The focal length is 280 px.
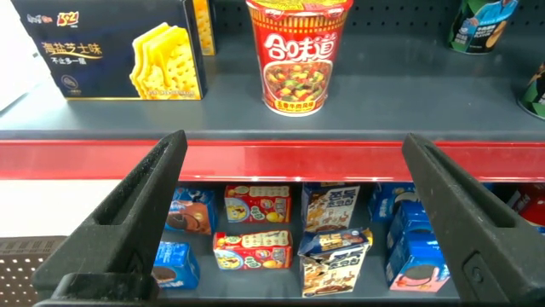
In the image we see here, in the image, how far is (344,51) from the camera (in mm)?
411

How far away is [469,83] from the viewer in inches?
13.82

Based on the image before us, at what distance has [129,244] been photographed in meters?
0.076

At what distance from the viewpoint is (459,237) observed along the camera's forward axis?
0.086 metres

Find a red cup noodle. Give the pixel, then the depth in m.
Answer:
(297, 55), 0.242 m

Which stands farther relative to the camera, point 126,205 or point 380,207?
point 380,207

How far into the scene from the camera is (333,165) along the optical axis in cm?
26.8

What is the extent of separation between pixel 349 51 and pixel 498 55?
22.6 centimetres

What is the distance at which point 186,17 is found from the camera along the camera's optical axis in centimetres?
25.5

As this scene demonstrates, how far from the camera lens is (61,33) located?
0.863 feet

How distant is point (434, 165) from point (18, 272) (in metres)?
0.333

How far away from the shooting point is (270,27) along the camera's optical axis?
0.233 m

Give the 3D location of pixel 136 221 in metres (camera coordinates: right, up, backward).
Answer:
(-0.039, -0.019, -0.080)

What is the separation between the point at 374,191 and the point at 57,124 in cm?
60.9

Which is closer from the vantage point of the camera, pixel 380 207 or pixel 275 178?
pixel 275 178

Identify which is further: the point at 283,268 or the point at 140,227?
the point at 283,268

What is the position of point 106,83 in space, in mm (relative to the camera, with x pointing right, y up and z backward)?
(-179, 79, -297)

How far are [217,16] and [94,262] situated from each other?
17.80 inches
